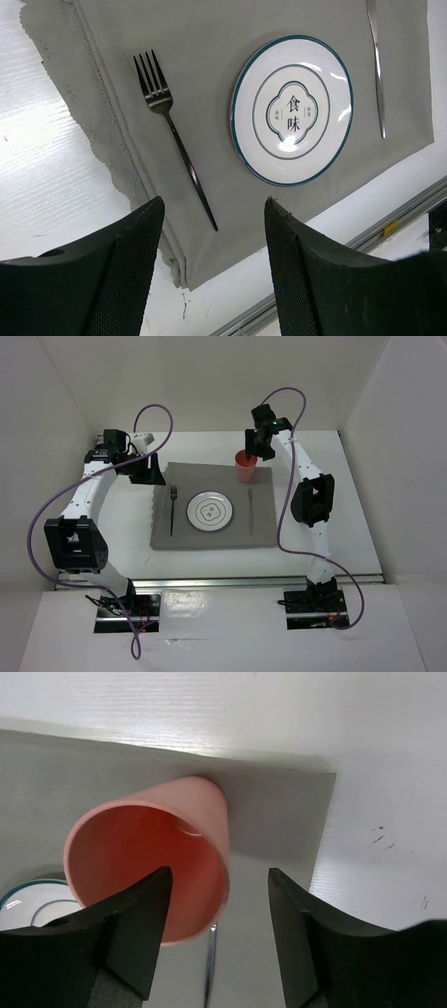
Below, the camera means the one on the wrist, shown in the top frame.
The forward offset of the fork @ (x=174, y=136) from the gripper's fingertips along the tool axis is 13.2 cm.
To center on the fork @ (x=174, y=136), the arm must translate left.
